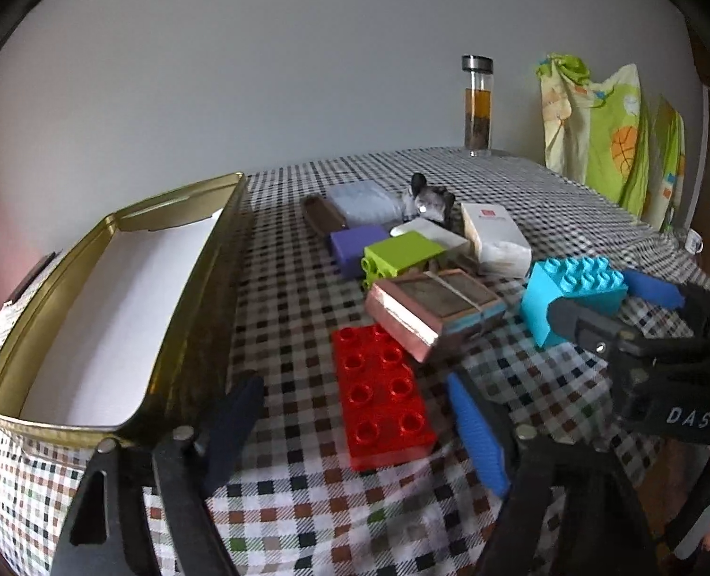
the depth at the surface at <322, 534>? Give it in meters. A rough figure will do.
0.08 m

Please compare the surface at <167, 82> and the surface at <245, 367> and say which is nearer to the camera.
the surface at <245, 367>

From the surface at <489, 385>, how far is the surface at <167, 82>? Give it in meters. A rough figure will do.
0.59 m

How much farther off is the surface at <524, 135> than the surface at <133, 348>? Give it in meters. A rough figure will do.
0.42 m

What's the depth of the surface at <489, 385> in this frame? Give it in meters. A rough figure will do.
0.12 m

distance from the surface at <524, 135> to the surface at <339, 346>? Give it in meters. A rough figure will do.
0.75 m

